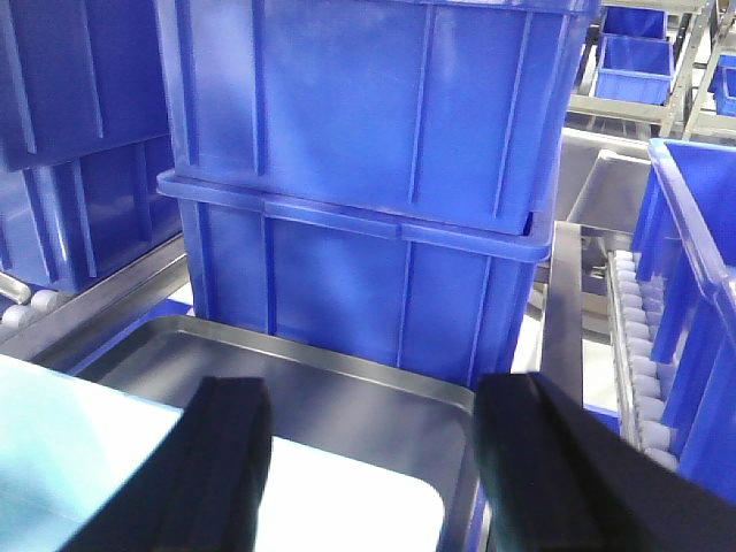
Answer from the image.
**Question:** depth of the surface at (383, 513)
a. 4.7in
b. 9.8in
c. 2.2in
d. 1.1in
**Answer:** b

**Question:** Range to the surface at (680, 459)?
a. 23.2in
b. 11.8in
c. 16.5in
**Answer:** c

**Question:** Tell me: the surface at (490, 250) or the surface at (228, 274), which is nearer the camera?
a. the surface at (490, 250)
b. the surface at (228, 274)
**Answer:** a

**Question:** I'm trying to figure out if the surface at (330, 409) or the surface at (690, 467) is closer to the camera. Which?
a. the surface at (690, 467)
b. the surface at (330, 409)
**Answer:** a

